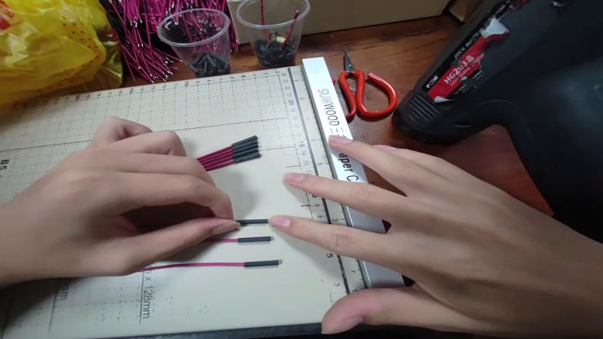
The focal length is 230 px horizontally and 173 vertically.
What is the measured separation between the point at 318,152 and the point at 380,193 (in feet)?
0.21

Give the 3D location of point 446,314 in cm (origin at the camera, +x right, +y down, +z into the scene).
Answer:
(5.9, 8.1, 9.8)

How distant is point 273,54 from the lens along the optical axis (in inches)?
9.49

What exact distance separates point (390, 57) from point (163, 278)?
336 millimetres

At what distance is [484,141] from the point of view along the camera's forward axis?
223 millimetres

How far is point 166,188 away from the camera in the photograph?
9.5 cm

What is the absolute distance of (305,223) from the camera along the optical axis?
0.409 feet

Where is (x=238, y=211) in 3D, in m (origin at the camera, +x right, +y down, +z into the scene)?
(-0.041, 0.037, 0.141)

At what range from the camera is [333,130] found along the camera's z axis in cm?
16.4

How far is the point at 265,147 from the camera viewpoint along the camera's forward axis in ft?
0.54

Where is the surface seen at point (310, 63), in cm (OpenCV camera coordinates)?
(0.5, -11.1, 19.4)

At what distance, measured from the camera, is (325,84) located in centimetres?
18.4

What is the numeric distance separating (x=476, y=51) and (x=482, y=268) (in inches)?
5.52

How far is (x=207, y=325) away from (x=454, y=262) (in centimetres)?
12.8

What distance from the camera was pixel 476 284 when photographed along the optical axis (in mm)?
90

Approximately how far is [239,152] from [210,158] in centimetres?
2.2

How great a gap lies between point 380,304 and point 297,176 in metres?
0.09

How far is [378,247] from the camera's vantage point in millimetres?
103
